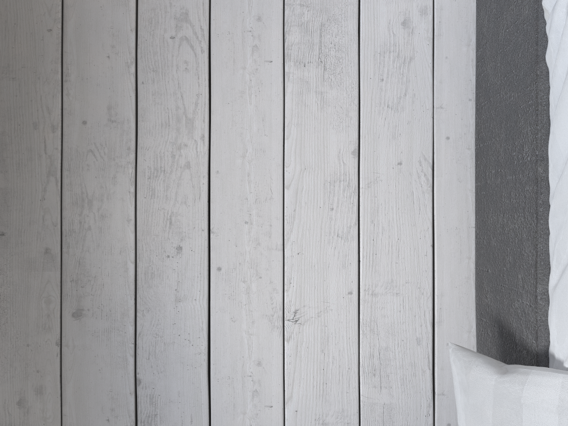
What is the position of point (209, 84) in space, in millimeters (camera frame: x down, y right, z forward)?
(-300, -175, 1165)

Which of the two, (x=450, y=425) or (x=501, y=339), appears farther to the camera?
(x=450, y=425)

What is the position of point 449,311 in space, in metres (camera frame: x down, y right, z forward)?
(0.23, 0.38, 1.14)

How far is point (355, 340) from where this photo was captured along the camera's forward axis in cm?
114

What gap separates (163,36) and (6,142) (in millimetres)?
441

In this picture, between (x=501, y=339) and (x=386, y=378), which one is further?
(x=386, y=378)

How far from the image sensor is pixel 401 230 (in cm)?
114

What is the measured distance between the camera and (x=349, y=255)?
1143mm

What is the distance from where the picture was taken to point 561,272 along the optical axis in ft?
2.53

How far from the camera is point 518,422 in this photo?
0.75 meters

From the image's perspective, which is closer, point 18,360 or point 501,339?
point 501,339

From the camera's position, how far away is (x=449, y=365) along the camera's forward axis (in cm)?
114

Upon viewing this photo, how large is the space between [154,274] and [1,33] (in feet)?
2.18

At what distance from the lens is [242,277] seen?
1.14 m

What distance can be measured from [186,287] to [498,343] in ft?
2.23

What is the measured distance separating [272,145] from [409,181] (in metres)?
0.33

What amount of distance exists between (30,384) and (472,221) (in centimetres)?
109

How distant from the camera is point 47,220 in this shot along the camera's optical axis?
1144 mm

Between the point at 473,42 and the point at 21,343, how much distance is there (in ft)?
4.14

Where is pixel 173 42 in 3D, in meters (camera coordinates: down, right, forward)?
(-0.39, -0.26, 1.14)

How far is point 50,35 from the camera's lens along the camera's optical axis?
1145 mm
